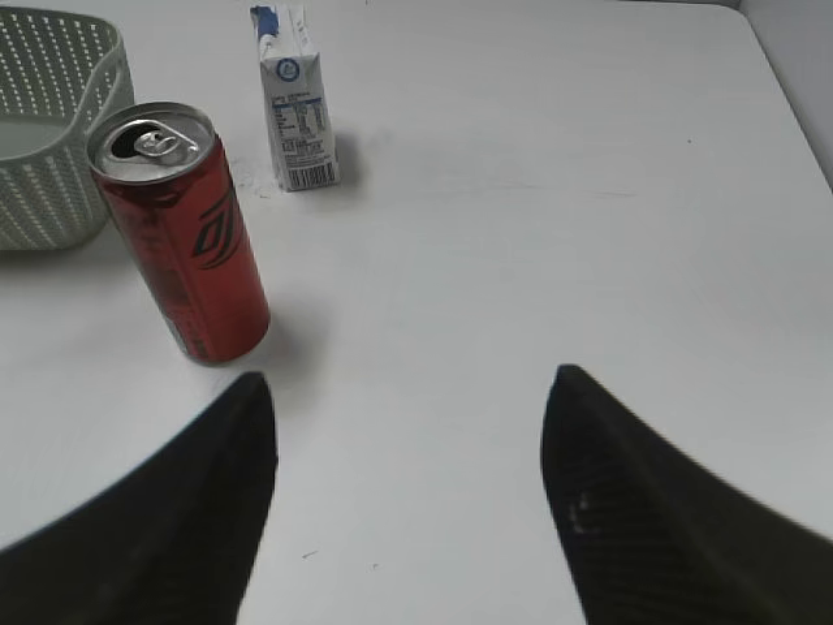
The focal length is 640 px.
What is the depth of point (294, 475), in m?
0.32
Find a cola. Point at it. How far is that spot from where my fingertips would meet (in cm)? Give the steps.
Where the fingertips would meet: pixel (413, 422), depth ≈ 12.1 cm
Cola: pixel (197, 249), depth ≈ 29.2 cm
Forward = object depth - fingertip depth = 29.2 - 12.1 = 17.1 cm
Right of the fingertips ≈ -10.0 cm
Down from the fingertips ≈ -4.3 cm
Total distance = √(forward² + right² + down²) = √(17.1² + (-10.0)² + (-4.3)²) = 20.3 cm
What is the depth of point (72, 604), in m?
0.06
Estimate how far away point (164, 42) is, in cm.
58.0
